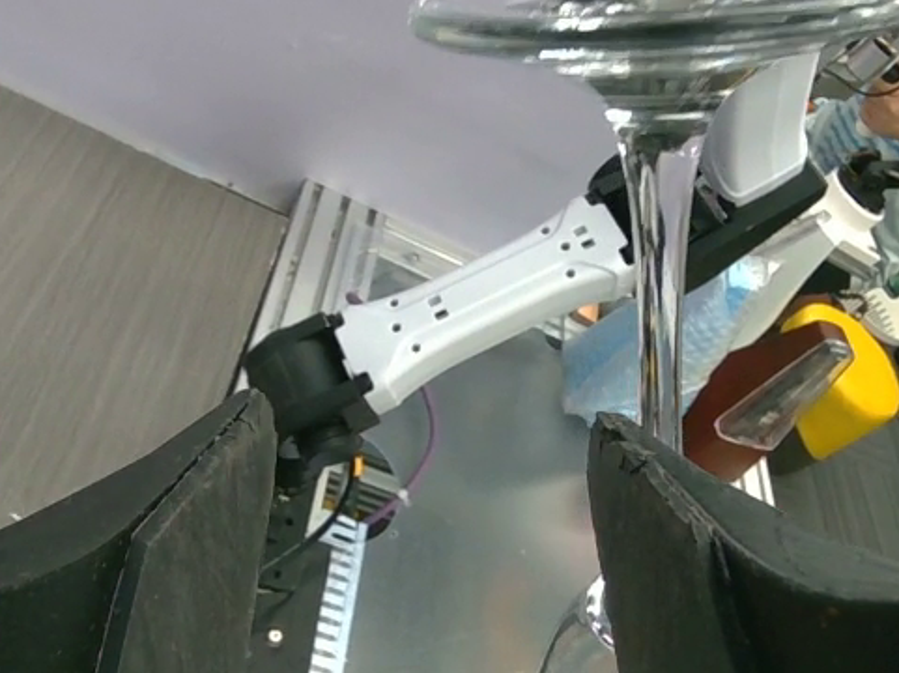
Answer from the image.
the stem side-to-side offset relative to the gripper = right 1.3 inches
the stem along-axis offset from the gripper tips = 0.3 inches
